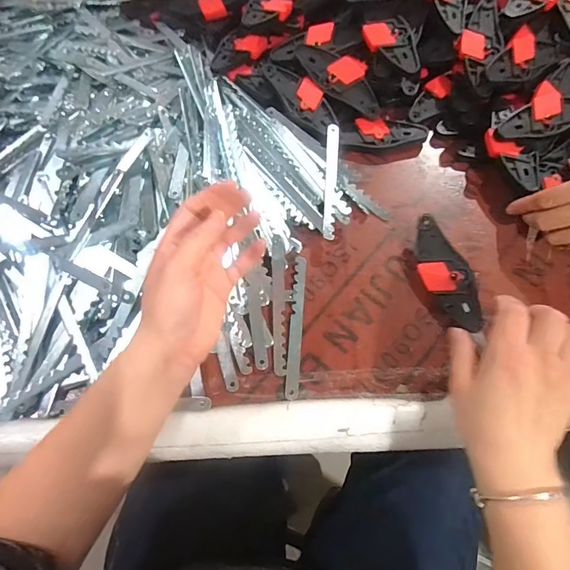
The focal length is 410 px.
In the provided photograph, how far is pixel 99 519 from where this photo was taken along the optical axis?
308 mm

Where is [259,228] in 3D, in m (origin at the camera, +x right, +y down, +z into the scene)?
(-0.028, -0.063, 0.446)

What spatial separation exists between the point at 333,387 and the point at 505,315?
0.165 metres

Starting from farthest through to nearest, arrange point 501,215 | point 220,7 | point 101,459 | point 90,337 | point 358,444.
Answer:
point 220,7 > point 501,215 > point 90,337 > point 358,444 > point 101,459

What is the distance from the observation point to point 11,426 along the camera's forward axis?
14.86 inches

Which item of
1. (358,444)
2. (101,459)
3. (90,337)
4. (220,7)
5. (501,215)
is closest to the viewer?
(101,459)

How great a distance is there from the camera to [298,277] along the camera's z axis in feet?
1.418

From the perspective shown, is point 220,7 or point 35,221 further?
point 220,7

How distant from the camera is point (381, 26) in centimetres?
47.5

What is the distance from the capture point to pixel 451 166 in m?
0.485

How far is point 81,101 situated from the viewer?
0.473 metres

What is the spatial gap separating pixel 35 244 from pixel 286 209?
26.9cm

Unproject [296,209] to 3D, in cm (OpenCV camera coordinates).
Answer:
(1.2, -8.4, 45.1)

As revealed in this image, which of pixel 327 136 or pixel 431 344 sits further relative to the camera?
pixel 327 136

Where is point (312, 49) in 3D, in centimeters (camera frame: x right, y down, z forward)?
(3.3, -28.5, 49.1)

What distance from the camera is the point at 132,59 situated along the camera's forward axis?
502 mm

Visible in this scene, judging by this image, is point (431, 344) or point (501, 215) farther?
point (501, 215)

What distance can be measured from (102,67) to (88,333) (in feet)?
1.027

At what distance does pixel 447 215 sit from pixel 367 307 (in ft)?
0.477

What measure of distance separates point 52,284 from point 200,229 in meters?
0.208

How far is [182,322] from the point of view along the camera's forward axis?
0.950ft

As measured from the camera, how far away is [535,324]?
1.044 feet

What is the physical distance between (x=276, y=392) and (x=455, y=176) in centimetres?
32.5
